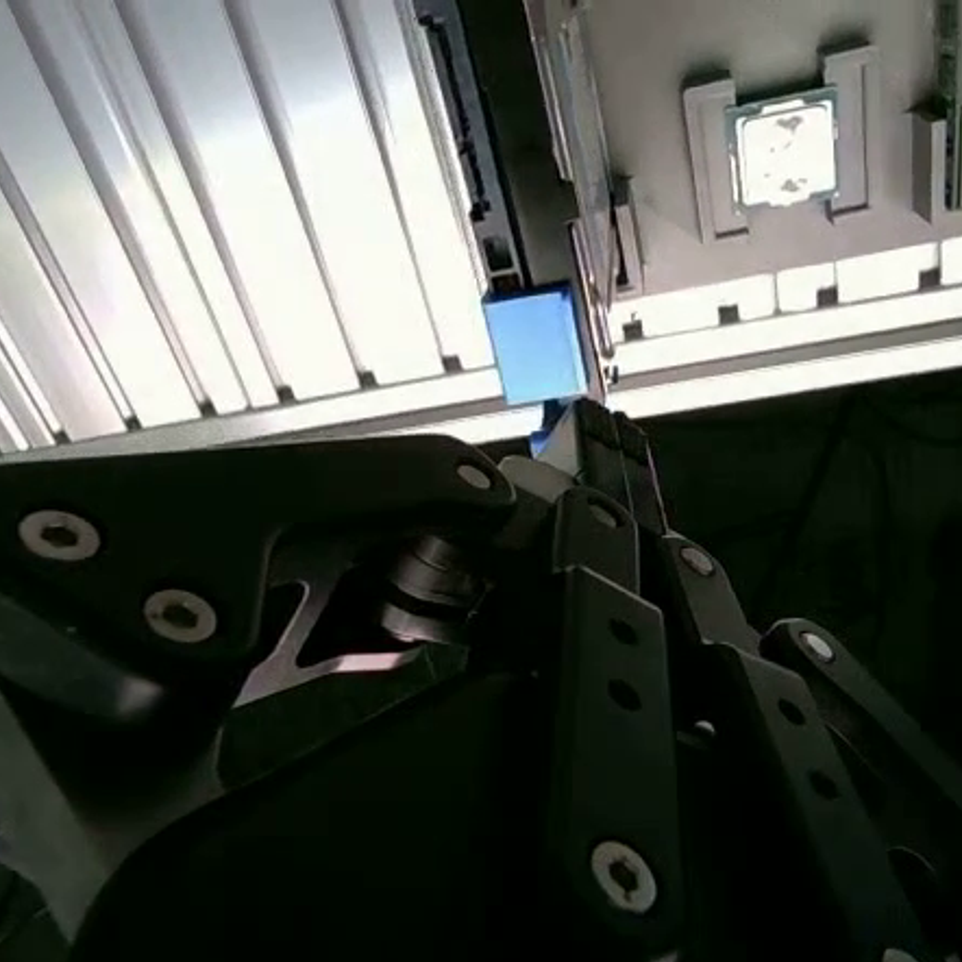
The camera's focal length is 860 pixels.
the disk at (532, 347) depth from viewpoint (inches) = 8
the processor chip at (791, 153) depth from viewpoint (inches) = 12
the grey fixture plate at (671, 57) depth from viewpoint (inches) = 12
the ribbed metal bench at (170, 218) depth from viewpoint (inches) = 14
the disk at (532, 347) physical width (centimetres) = 2
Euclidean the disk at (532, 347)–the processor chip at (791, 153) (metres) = 0.16
